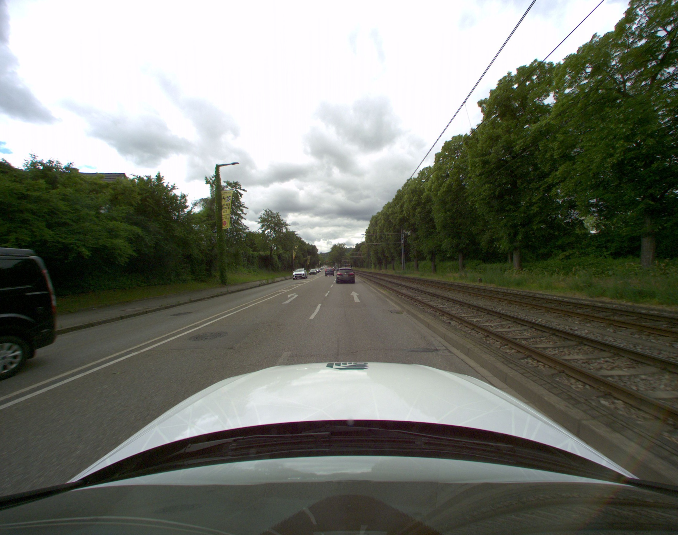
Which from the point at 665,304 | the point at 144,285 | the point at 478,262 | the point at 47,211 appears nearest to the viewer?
the point at 665,304

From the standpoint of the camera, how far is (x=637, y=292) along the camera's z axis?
8971 mm

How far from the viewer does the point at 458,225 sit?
27.0 m

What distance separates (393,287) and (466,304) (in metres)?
10.1

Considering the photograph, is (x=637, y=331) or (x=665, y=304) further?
(x=665, y=304)

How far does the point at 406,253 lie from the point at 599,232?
34.5 metres

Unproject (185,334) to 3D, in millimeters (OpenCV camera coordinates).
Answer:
(-3865, 1656, 6191)

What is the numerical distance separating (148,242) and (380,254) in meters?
55.6

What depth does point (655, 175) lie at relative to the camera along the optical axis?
980cm

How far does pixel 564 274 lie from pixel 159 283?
24348mm

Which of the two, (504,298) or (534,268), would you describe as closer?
(504,298)

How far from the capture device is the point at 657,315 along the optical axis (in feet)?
22.2

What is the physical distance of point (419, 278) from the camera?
2829cm

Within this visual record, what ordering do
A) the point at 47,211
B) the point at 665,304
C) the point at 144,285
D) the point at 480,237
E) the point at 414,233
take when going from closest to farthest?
the point at 665,304 → the point at 47,211 → the point at 144,285 → the point at 480,237 → the point at 414,233

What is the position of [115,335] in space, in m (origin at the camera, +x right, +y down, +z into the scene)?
(-5.90, 1.77, 6.55)

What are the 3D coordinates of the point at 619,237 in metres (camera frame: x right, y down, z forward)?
(15.06, -1.53, 13.89)

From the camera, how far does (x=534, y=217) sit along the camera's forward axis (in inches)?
667

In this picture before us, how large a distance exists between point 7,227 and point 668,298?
68.5ft

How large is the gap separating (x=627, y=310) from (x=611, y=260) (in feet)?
25.8

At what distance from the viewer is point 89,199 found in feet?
36.4

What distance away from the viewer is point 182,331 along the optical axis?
651 cm

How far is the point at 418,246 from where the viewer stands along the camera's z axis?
41.1 meters

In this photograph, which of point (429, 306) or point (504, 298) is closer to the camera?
point (429, 306)
